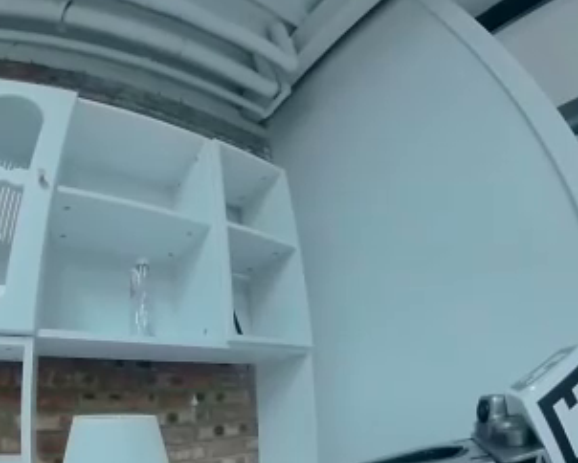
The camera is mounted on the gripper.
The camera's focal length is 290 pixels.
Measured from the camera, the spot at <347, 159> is 1.34 m away.
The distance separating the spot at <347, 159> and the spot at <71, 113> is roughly 1.05 m.
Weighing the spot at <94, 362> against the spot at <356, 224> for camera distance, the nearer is the spot at <94, 362>.
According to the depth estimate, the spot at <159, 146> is 0.86 m from the camera.
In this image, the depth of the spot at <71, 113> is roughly 0.60 m.
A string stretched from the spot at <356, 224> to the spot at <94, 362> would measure 1.06 m.
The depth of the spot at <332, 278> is 1.22 m.
